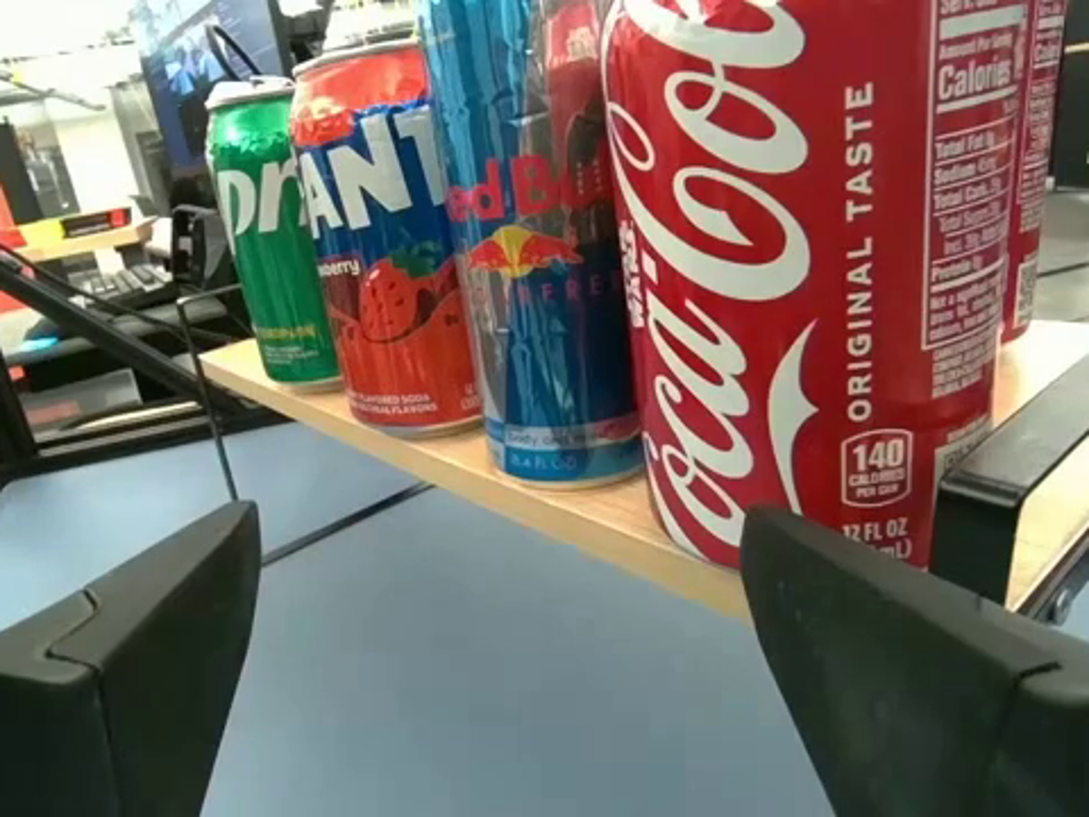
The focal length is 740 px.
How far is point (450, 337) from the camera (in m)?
0.273
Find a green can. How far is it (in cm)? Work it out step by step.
Position in the image: (252, 155)
Edge pixels: (243, 83), (293, 383)
Size in pixels = √((293 − 243)² + (383 − 83)²) = 304 px
Actual size ≈ 14.1 cm
Distance = focal length × actual size / size in pixels = 740 × 14.1 / 304 = 34.3 cm
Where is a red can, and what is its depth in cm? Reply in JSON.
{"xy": [811, 114], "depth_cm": 13.0}
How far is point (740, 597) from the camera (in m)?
0.169
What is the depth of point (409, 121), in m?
0.247
